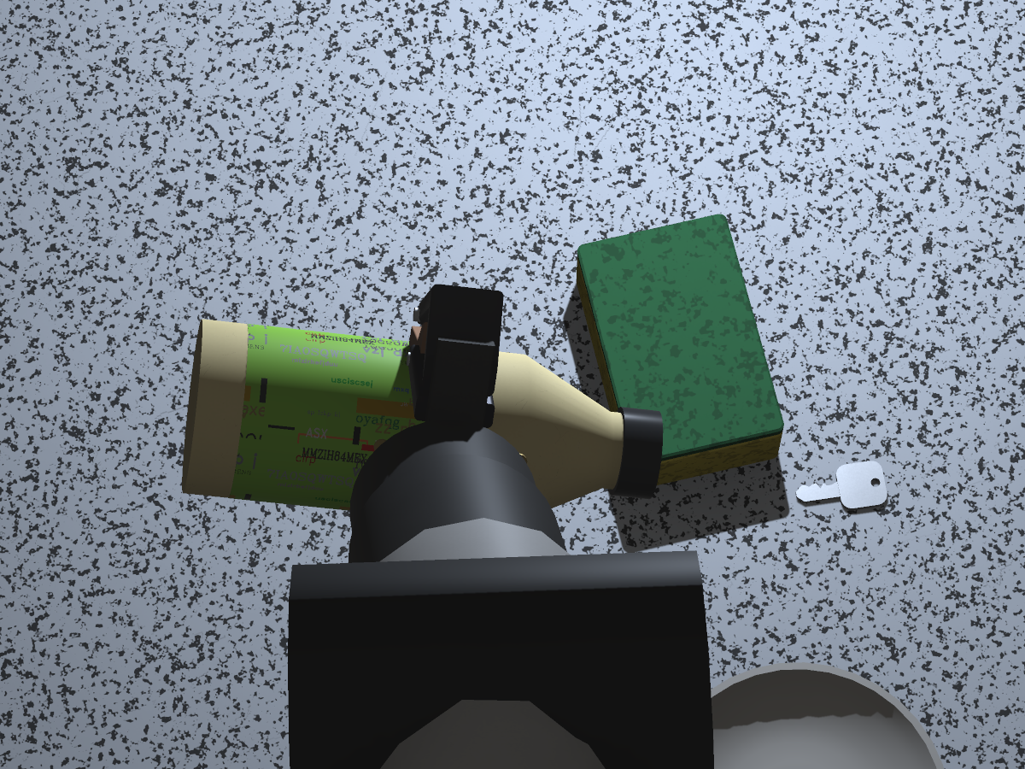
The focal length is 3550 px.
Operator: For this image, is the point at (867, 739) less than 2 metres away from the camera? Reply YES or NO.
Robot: YES
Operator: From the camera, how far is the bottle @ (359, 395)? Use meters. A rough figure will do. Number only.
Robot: 1.2
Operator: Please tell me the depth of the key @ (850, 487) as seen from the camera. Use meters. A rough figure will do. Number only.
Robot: 1.5
